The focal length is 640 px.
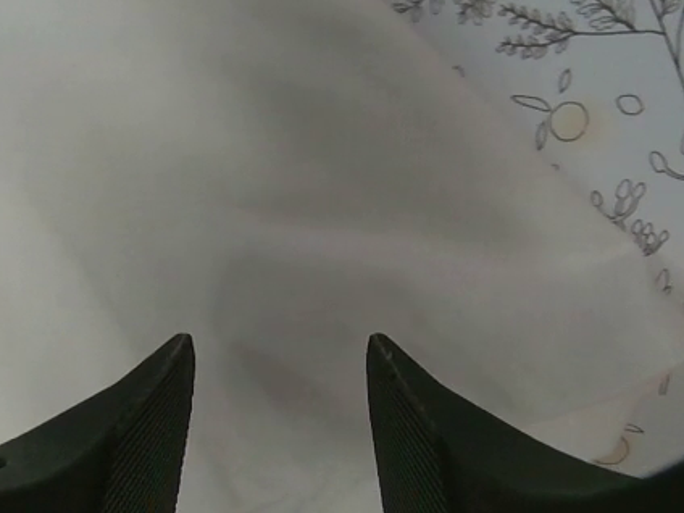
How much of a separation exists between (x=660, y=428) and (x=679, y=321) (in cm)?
3.3

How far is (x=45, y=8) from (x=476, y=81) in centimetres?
10.1

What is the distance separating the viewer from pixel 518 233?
16.2 centimetres

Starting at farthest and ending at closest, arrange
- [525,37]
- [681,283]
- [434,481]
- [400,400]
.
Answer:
[681,283], [525,37], [400,400], [434,481]

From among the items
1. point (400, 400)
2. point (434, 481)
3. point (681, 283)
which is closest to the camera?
point (434, 481)

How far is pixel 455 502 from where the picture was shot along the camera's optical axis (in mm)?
70

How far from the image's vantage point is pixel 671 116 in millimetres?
153

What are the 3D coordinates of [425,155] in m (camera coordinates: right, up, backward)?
(0.020, 0.024, -0.155)

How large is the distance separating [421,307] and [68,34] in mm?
110

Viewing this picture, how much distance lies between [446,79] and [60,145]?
0.311 ft

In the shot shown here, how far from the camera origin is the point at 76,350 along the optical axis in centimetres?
17.2

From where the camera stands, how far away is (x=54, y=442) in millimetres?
80

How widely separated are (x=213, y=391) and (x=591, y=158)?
115mm

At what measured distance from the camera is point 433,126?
0.500ft

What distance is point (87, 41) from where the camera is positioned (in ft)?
0.47

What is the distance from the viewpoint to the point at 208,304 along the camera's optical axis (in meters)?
0.17

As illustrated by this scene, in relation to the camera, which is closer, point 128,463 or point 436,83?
point 128,463

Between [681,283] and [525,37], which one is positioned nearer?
[525,37]

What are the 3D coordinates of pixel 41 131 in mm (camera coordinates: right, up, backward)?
(-75, 31, -151)

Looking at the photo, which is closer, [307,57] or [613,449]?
[307,57]

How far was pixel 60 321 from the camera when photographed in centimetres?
16.9

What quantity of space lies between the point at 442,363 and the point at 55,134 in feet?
0.38

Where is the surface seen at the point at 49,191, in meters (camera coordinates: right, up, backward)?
(-0.075, 0.017, -0.156)
